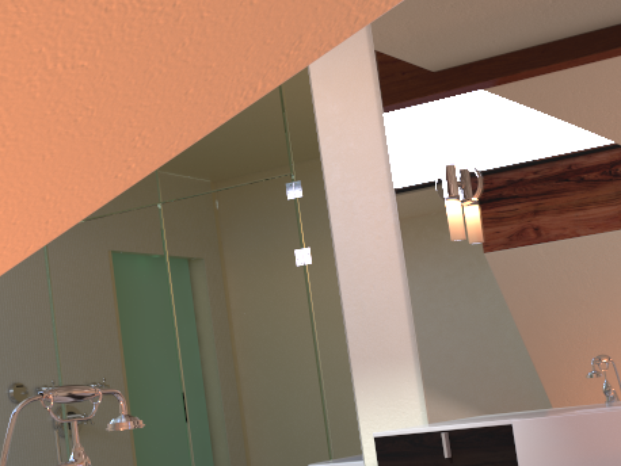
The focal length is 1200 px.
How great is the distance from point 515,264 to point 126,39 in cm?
262

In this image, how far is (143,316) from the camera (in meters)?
5.27

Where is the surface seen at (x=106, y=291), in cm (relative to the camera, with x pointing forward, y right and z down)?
(539, -91, 27)

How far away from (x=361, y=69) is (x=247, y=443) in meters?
1.95

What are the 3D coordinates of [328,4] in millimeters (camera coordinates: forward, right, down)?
(863, 13, -161)

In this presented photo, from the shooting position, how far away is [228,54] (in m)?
0.84

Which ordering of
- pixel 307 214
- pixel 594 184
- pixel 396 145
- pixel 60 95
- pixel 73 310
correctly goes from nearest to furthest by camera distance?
pixel 60 95
pixel 594 184
pixel 396 145
pixel 307 214
pixel 73 310

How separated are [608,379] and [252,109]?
2.37 meters

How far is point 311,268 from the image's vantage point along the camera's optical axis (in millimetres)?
4850

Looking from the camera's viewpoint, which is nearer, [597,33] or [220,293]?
[597,33]

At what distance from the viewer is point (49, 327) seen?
5.54m

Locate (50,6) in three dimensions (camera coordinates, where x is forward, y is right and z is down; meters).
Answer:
(0.70, -0.15, -0.13)

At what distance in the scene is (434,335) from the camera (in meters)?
3.40

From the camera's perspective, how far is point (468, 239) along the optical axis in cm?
337

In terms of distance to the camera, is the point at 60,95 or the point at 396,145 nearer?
the point at 60,95

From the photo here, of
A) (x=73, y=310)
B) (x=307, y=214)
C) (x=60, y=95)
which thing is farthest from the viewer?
(x=73, y=310)

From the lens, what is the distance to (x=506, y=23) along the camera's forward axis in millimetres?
3377

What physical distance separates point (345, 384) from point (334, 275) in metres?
0.43

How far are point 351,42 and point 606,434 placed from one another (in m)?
1.50

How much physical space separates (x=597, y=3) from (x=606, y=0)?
0.09ft

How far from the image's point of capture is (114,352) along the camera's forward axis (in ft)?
17.5

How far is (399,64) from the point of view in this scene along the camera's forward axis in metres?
3.53

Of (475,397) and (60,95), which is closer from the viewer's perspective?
(60,95)
